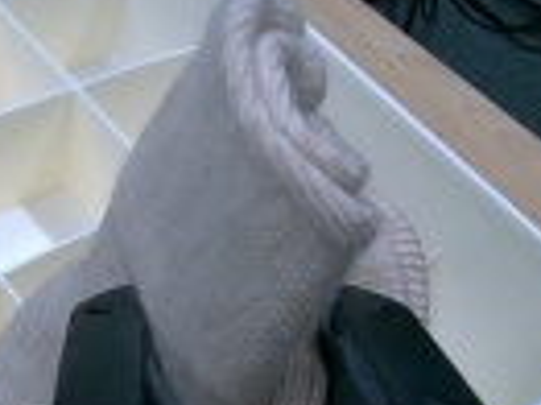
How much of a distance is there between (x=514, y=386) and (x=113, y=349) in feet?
0.714

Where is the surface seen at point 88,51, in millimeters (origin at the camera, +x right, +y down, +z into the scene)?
(-76, -62, 373)

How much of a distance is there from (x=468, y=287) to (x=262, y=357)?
21.0 centimetres

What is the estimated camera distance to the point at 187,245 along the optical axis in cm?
9.5

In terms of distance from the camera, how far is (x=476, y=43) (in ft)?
5.655

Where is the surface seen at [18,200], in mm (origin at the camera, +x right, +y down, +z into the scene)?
(-91, -1, 318)

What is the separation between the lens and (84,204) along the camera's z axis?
32.6cm

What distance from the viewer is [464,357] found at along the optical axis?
0.297m

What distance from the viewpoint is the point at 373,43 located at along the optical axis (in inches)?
17.97

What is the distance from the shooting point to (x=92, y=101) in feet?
0.981

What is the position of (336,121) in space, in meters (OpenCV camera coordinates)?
(0.021, -0.026, 0.310)

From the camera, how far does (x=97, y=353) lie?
0.277ft

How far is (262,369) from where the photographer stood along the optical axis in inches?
3.54

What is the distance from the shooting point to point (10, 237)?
30.9cm
